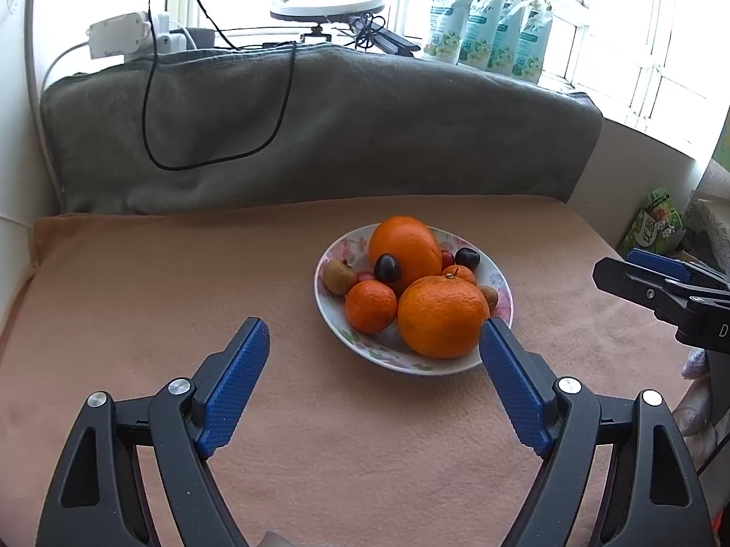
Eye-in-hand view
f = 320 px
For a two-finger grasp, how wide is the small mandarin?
about 4.0 centimeters
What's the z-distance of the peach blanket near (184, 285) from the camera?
about 26.9 centimeters
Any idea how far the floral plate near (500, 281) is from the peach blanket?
about 30.8 centimeters
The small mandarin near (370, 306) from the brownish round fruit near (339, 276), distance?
about 4.0 centimeters
